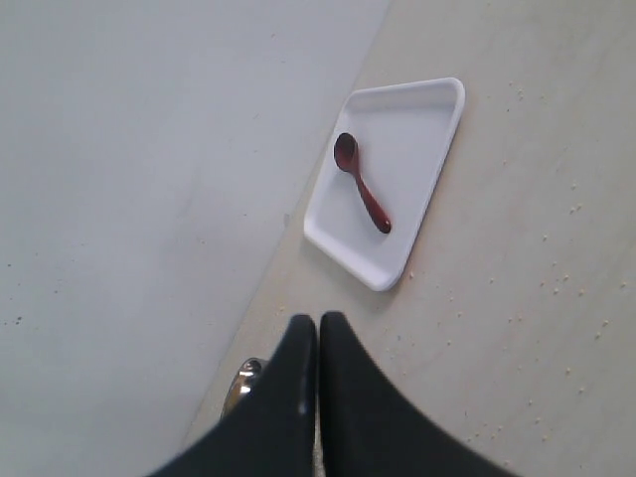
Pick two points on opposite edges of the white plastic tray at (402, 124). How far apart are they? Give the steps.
Actual size ≈ 20.0 cm
Edges: (343, 267), (412, 82)
Apparent size = √((412 - 343)² + (267 - 82)²) = 197 px
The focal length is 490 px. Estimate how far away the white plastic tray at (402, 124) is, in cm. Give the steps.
Depth = focal length · actual size / apparent size = 490 · 20.0 / 197 = 49.7 cm
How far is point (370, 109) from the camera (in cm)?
58.8
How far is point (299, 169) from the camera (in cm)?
69.9
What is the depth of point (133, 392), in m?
0.819
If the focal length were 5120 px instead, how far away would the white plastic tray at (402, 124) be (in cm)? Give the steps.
Depth = focal length · actual size / apparent size = 5120 · 20.0 / 197 = 519.8 cm
